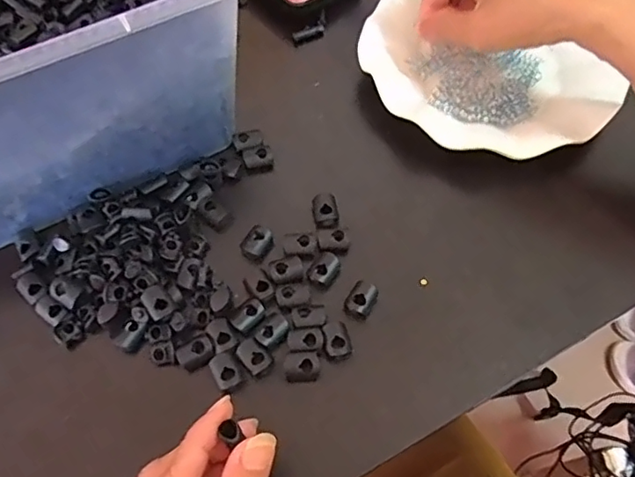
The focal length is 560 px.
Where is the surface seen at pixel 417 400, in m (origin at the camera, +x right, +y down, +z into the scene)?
(0.057, 0.092, 0.317)

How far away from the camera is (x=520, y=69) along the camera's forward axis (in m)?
0.41

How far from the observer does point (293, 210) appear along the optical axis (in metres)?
0.37

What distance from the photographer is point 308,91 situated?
430 mm

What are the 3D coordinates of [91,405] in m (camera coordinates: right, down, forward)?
(-0.131, 0.096, 0.323)

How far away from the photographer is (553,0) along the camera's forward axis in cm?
32.1

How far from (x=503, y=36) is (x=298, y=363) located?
0.23 metres

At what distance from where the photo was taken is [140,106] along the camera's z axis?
0.31m

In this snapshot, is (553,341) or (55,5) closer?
(553,341)

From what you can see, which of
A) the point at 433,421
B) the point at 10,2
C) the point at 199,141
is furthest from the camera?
the point at 10,2

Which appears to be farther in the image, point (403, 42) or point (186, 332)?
point (403, 42)

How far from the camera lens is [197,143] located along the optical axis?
0.37 metres

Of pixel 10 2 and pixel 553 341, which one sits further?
pixel 10 2

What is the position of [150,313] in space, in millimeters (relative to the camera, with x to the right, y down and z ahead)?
(-95, 43, 320)

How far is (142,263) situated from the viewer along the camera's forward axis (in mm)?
337

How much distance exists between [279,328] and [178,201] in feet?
0.35

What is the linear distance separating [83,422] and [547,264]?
295 millimetres

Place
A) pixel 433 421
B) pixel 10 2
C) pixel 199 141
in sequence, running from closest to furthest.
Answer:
pixel 433 421 < pixel 199 141 < pixel 10 2

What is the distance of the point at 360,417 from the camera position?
31.7 cm

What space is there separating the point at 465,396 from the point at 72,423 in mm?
223

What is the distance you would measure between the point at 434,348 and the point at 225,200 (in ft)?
0.54

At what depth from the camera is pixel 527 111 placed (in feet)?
1.28

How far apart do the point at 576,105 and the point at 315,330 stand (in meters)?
0.24
